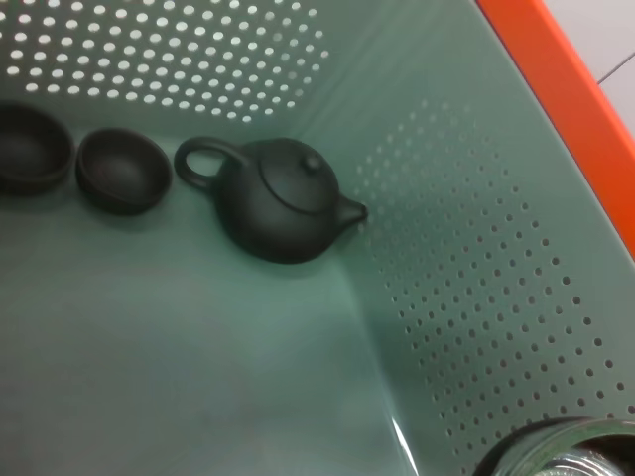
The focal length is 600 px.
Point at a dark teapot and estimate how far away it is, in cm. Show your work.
Position in the image: (283, 211)
Edge pixels: (231, 144), (322, 252)
Size in pixels = sqrt((322 - 231)^2 + (252 - 144)^2) = 141 px
Actual size ≈ 8.4 cm
Distance = focal length * actual size / size in pixels = 600 * 8.4 / 141 = 35.7 cm
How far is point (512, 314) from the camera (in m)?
0.31
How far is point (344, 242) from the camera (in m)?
0.40
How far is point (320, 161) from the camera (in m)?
0.36
